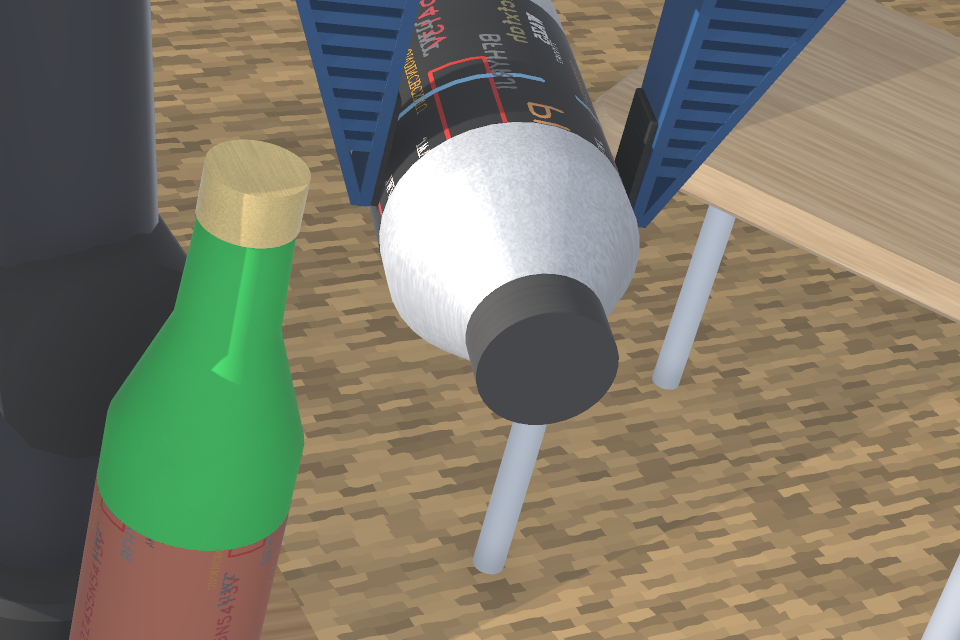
> I need to know: is point x=576, y=373 nearer the camera than point x=187, y=384 is? (yes/no)
Yes.
> I need to know: is point x=70, y=418 nearer the camera than point x=159, y=85 is? (yes/no)
Yes.
> I need to know: is point x=133, y=168 nearer the camera than point x=302, y=463 is? (yes/no)
Yes.
> I need to know: is the bottle seen at x=204, y=426 nearer the camera than point x=817, y=344 is? (yes/no)
Yes.
